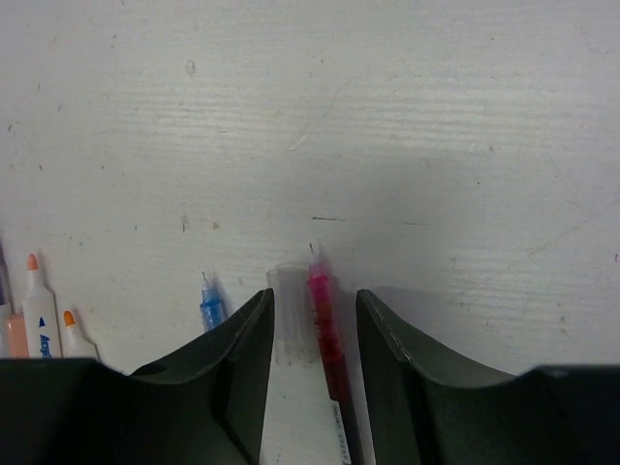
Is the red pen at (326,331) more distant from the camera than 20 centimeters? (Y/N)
N.
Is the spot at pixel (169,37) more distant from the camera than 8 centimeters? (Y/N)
Y.
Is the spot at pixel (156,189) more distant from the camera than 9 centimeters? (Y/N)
Y.
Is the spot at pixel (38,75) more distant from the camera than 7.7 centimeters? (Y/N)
Y.
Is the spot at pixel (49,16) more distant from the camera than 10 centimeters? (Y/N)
Y.
